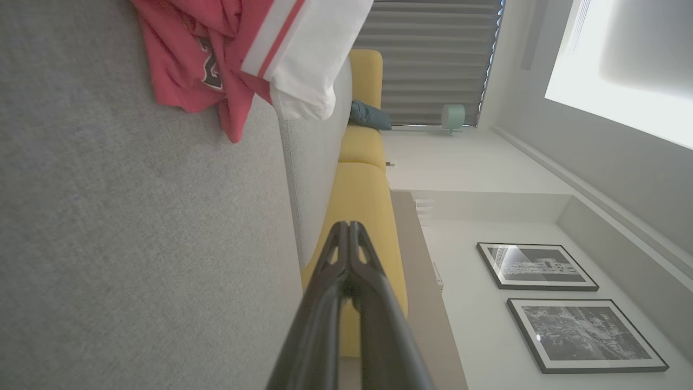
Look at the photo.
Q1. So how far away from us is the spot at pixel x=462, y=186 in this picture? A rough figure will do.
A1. 217 cm

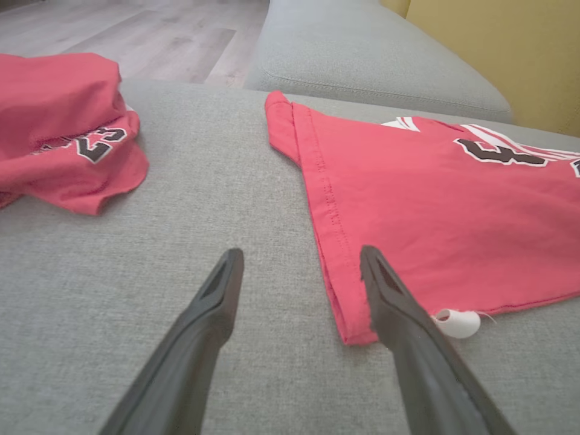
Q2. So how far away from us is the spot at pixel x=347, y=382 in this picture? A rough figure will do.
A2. 13 cm

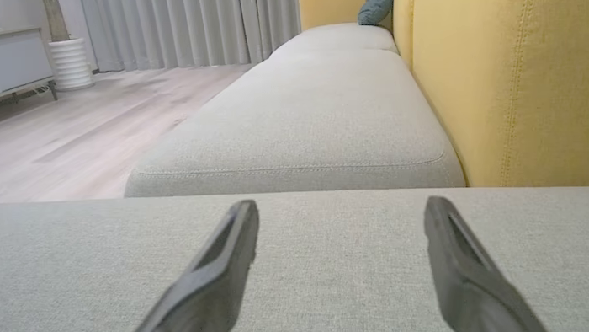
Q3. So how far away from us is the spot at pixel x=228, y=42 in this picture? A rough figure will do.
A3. 386 cm

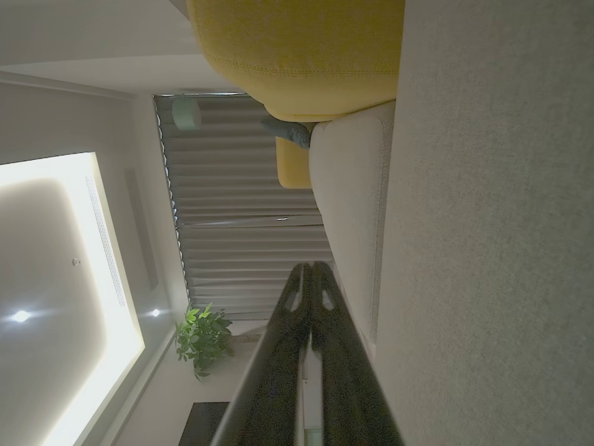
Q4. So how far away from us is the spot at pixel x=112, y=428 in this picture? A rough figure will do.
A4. 281 cm

